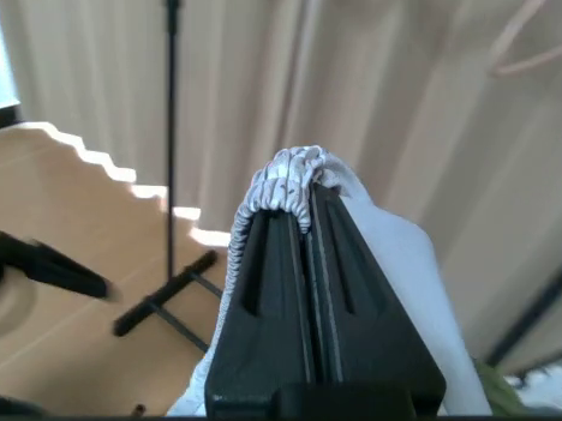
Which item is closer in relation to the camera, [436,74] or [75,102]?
[436,74]

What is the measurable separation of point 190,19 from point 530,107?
716 mm

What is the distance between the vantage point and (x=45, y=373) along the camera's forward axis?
88.8cm

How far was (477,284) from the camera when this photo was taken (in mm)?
926

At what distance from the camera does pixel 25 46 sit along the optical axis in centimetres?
119.0

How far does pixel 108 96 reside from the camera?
1.150m

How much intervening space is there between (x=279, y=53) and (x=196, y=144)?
375mm

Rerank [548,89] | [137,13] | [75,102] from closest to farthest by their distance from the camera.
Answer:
[548,89]
[137,13]
[75,102]

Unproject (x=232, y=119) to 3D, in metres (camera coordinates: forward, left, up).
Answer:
(0.971, 0.121, 0.226)

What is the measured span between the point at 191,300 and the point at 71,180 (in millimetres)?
684

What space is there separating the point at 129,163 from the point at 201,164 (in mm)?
320

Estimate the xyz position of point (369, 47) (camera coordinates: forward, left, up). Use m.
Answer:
(0.746, -0.168, 0.310)

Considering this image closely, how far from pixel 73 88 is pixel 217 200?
0.583m

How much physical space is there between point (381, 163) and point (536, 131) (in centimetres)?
28.7

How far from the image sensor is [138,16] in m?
0.935

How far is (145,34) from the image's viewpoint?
952 mm

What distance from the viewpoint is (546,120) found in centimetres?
68.6

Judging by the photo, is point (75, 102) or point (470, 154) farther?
point (75, 102)

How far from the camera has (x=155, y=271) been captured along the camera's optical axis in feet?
3.724

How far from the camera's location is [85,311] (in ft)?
3.341

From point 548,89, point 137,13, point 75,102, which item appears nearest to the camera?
point 548,89

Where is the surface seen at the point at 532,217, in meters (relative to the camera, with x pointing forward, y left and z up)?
(0.788, -0.500, -0.014)

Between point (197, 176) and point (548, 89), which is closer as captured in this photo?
point (548, 89)
